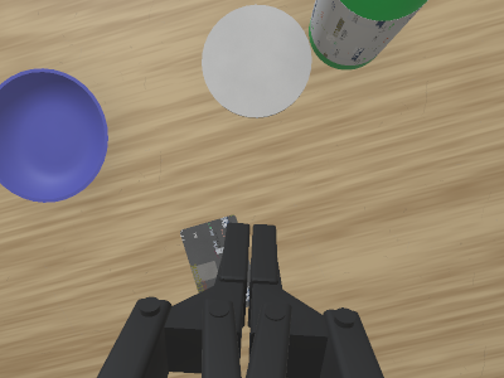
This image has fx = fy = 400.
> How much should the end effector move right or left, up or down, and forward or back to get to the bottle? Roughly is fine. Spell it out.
Six centimetres right, then five centimetres up, then fifteen centimetres forward
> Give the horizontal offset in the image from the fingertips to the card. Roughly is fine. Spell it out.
Four centimetres left
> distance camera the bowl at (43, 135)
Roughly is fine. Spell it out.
Thirty-six centimetres
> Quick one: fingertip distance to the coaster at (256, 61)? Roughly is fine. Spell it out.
Twenty-six centimetres
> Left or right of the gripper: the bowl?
Left
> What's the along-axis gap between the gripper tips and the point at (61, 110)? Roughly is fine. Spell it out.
Twenty-five centimetres
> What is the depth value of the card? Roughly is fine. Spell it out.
Thirty-seven centimetres
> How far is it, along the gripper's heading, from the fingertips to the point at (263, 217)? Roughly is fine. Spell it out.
Twenty-one centimetres
